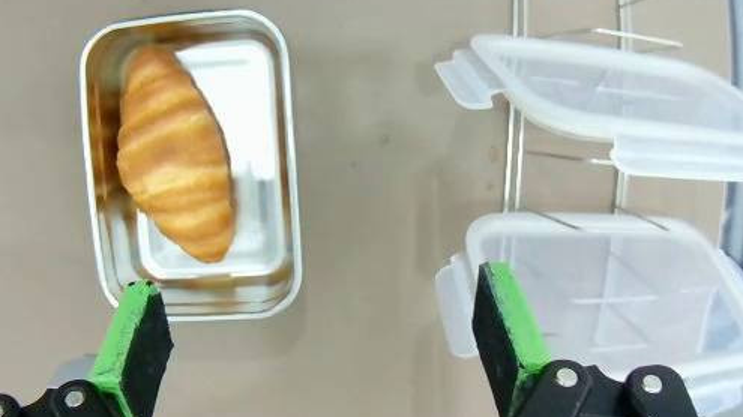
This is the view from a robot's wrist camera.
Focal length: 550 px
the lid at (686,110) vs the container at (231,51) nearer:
the lid
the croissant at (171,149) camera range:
12.7 inches
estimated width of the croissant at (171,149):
2.8 inches
